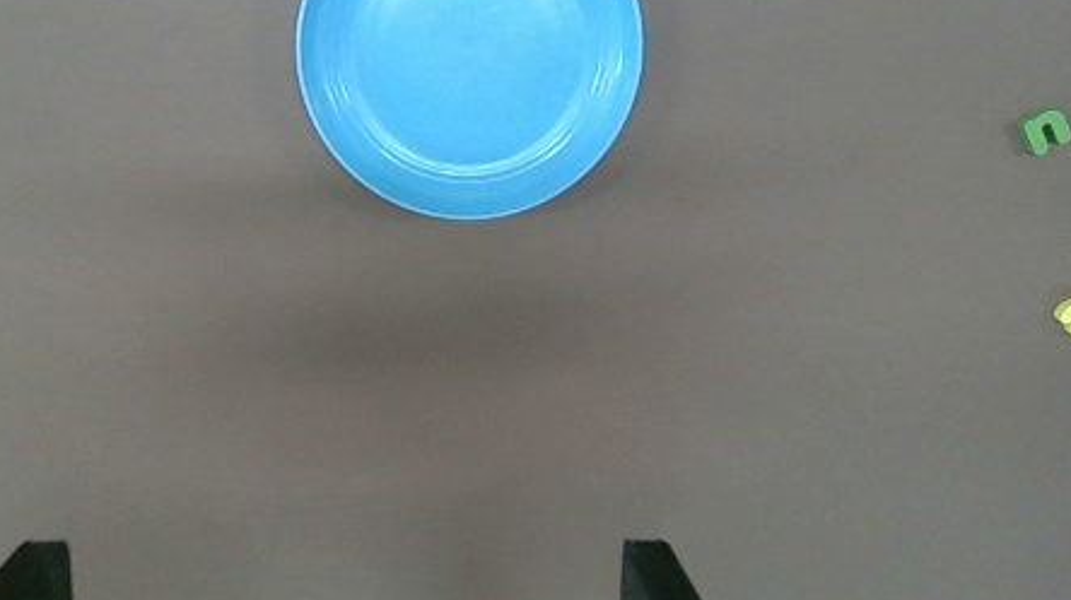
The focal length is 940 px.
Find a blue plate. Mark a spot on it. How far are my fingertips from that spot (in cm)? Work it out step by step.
Where the fingertips would meet: at (349, 561), depth ≈ 16.4 cm
Blue plate: at (471, 46), depth ≈ 55.0 cm
Forward = object depth − fingertip depth = 55.0 − 16.4 = 38.6 cm
Right of the fingertips ≈ 4.8 cm
Down from the fingertips ≈ -15.7 cm
Straight-line distance = √(forward² + right² + down²) = √(38.6² + 4.8² + (-15.7)²) = 41.9 cm
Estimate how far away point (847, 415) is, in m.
0.606
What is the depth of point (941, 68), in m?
0.549
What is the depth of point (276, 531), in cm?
64.3
